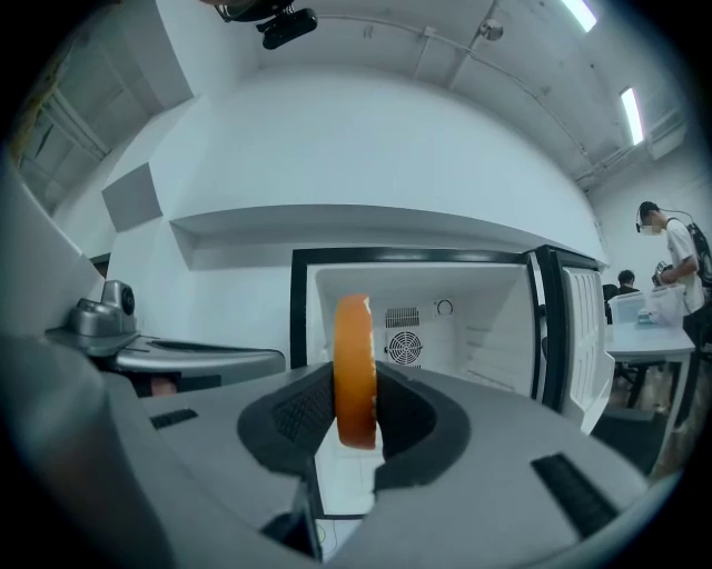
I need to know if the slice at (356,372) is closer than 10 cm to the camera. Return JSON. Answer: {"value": true}
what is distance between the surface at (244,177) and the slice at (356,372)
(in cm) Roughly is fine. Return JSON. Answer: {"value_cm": 66}
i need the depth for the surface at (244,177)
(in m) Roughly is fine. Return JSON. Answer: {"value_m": 0.45}
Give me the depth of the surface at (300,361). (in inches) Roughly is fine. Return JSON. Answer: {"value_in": 7}
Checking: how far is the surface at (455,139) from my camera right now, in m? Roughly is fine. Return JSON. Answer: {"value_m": 0.64}
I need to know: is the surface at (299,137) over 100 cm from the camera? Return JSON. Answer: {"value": false}
